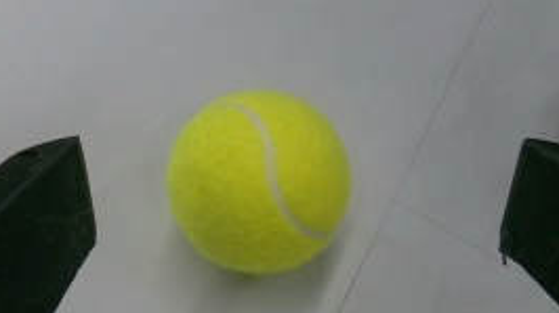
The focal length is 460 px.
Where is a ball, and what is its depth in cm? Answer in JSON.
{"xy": [261, 183], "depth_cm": 13.9}
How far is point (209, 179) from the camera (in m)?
0.142
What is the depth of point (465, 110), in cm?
25.7
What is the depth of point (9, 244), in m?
0.068
